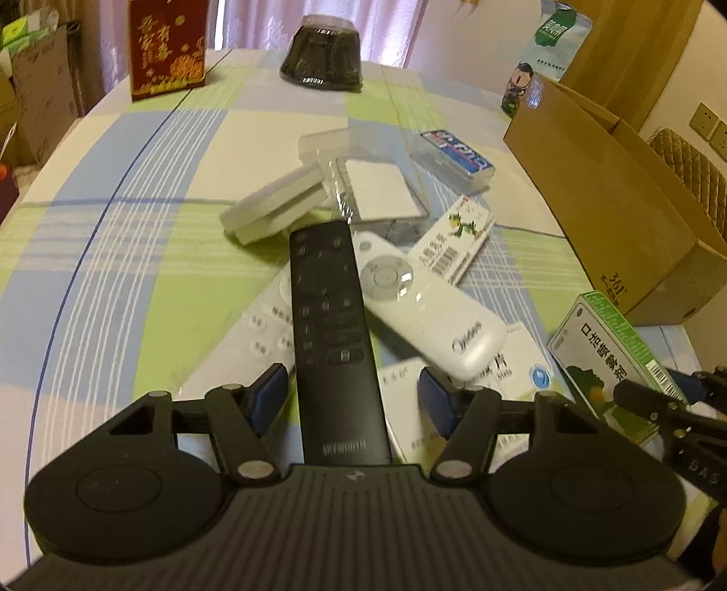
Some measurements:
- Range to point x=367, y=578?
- Approx. 35 mm.
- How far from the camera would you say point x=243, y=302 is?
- Approx. 205 mm.
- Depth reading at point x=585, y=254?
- Approx. 307 mm.
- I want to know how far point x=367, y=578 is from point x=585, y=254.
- Approx. 376 mm.
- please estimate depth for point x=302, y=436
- Approx. 143 mm.
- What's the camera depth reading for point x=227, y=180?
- Approx. 269 mm.
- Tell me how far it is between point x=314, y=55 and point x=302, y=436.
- Approx. 467 mm.
